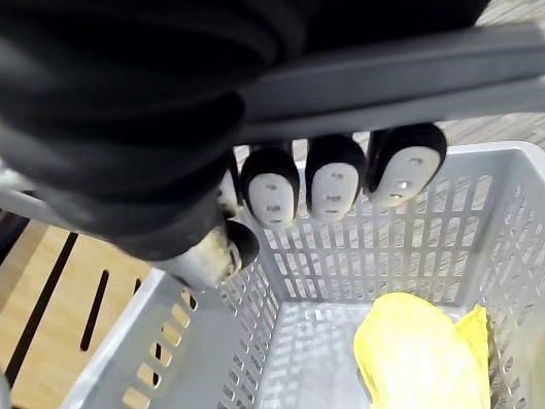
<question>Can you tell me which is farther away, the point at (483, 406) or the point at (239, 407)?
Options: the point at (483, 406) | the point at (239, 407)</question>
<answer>the point at (239, 407)</answer>
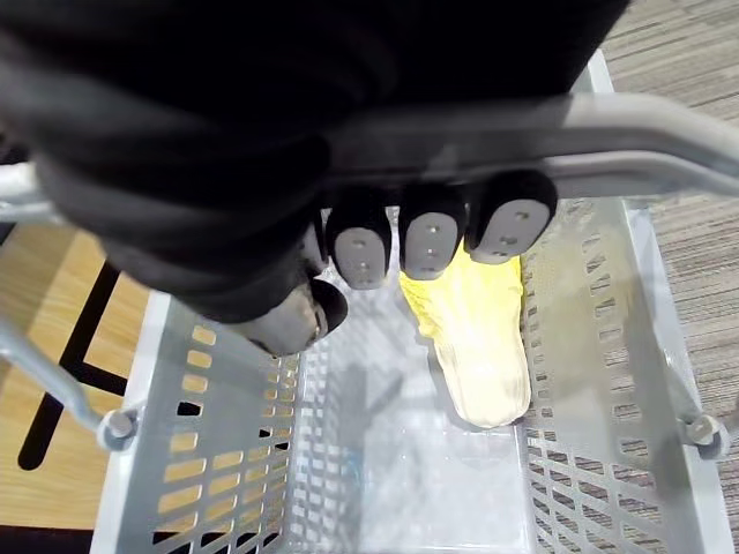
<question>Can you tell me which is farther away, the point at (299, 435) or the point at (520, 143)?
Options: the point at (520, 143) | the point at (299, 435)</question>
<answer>the point at (299, 435)</answer>
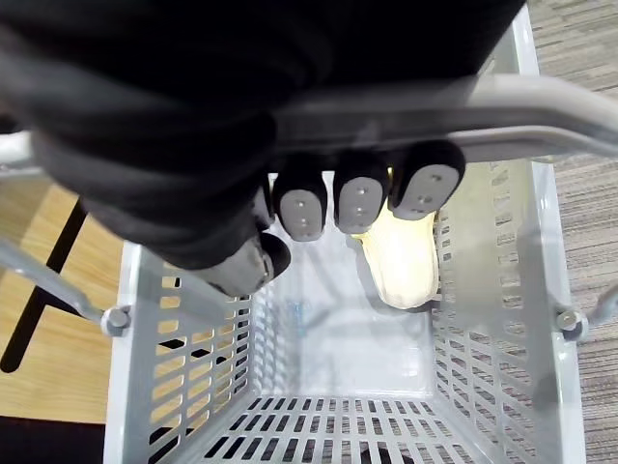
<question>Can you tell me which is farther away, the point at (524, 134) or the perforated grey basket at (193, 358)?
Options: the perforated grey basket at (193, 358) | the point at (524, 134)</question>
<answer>the perforated grey basket at (193, 358)</answer>
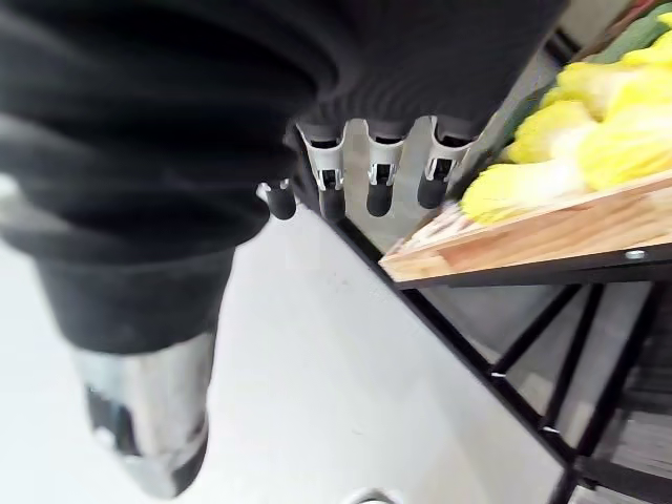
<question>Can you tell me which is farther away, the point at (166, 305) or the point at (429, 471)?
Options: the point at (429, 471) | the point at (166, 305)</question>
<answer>the point at (429, 471)</answer>
